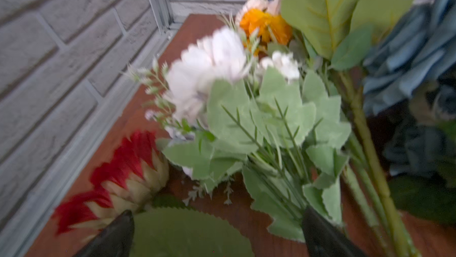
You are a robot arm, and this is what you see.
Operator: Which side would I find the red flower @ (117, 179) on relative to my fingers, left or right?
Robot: left
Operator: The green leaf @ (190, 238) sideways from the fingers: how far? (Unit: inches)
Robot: left by 0.7in
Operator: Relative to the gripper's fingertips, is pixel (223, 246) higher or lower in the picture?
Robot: lower
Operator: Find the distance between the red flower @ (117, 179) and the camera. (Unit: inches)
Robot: 4.5in
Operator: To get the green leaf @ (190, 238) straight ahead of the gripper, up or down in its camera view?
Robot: down
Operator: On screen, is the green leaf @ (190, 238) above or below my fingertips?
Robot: below
